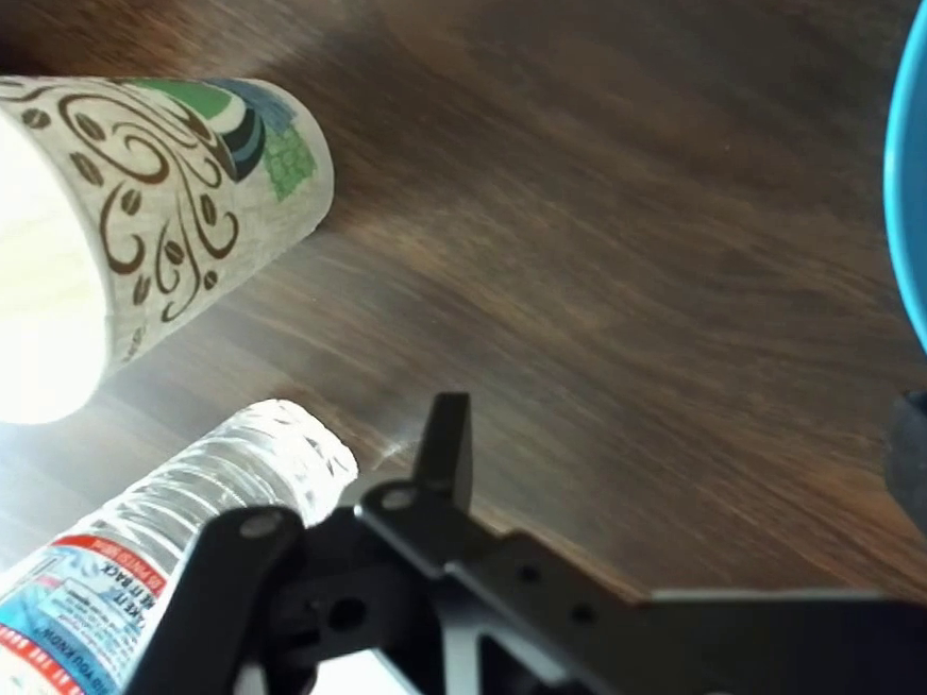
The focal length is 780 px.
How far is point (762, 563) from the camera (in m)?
0.276
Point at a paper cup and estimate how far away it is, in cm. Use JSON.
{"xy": [80, 202], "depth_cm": 16.8}
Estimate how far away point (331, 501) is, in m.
0.297
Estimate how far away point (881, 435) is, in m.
0.243
